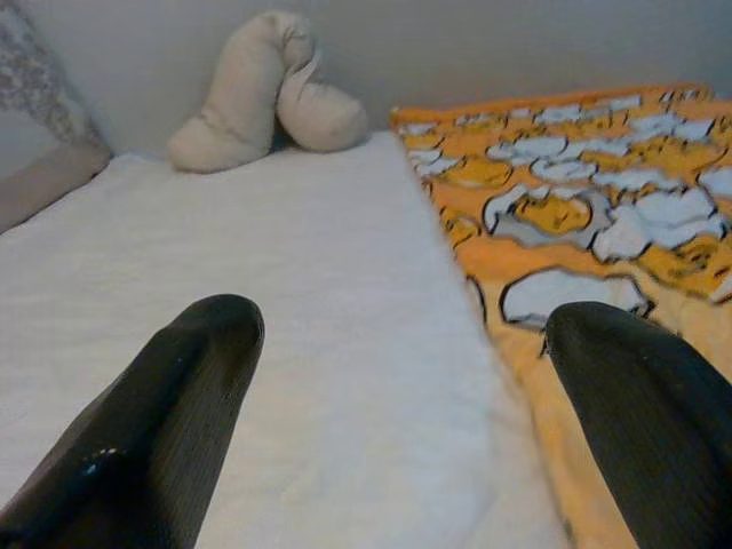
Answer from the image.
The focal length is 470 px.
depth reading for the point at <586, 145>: 33.8 inches
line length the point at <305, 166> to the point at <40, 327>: 22.5 inches
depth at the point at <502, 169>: 31.6 inches
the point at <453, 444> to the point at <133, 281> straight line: 19.0 inches
